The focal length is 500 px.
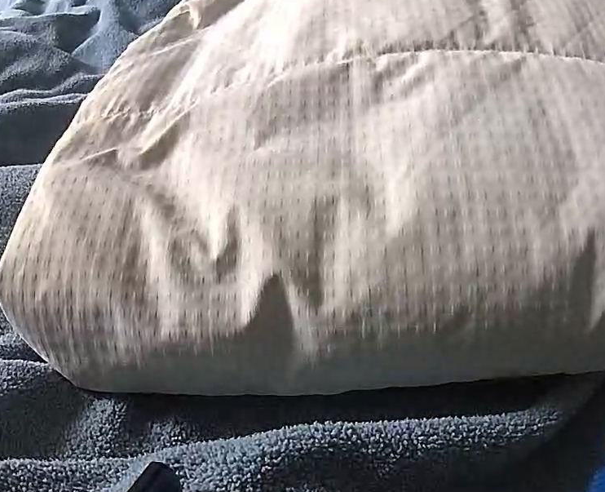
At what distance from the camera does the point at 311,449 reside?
0.403 ft

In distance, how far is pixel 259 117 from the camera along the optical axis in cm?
17.6

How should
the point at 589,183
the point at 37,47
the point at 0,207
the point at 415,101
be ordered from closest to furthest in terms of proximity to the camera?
1. the point at 589,183
2. the point at 415,101
3. the point at 0,207
4. the point at 37,47

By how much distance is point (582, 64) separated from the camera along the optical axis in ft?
0.53

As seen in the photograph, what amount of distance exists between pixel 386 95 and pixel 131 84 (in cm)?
12.5

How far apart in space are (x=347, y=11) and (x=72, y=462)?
198 millimetres

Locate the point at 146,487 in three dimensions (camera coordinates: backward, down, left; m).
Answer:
(-0.099, 0.052, 0.037)

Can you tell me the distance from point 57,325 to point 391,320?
0.352 ft

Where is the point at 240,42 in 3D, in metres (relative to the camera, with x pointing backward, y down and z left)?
(-0.222, -0.096, 0.031)

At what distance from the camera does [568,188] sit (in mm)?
140

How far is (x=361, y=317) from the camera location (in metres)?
0.14

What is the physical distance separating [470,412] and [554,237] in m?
0.06

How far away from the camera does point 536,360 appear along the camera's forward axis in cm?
14.2

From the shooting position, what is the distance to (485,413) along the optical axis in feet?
0.48

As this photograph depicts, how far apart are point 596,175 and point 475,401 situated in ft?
0.28

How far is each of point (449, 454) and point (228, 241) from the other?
0.09 m

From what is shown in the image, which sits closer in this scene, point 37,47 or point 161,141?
point 161,141

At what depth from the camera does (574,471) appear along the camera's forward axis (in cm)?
13.8

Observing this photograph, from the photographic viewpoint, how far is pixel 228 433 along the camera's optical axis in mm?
152

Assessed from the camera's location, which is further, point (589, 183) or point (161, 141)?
point (161, 141)

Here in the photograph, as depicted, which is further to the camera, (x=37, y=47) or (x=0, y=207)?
(x=37, y=47)

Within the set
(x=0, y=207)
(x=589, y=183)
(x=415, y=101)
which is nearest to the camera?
(x=589, y=183)

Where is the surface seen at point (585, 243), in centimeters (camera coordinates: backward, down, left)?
(-13.4, -0.3, -8.4)
